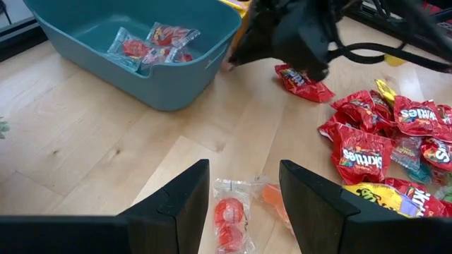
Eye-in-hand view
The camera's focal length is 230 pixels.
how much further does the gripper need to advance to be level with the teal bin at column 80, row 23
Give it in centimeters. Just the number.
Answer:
21.8
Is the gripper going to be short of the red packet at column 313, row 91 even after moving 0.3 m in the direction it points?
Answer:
No.
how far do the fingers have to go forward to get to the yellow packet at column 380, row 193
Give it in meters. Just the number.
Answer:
0.092
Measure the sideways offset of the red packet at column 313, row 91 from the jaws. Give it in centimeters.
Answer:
11.0 right
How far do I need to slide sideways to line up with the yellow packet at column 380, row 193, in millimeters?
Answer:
139 right
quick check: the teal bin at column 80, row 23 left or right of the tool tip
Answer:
left
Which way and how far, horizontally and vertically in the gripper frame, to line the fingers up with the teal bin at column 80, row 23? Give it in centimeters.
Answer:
19.7 left; 8.3 up
